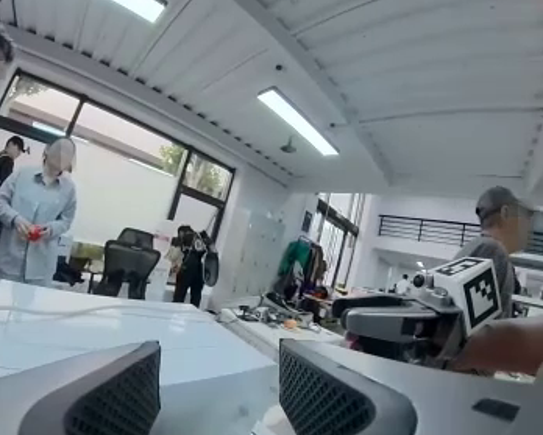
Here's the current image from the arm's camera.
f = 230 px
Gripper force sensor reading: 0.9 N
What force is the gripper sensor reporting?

The gripper sensor is reporting a force of 0.9 N.

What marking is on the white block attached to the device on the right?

It has a black-and-white square marker pattern, like a fiducial tag.

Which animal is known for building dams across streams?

Beavers are known for building dams across streams.

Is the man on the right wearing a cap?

Yes, he is.

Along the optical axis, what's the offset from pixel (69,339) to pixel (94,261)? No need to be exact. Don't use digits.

Two hundred twenty-seven centimetres

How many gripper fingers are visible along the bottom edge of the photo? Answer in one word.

Two

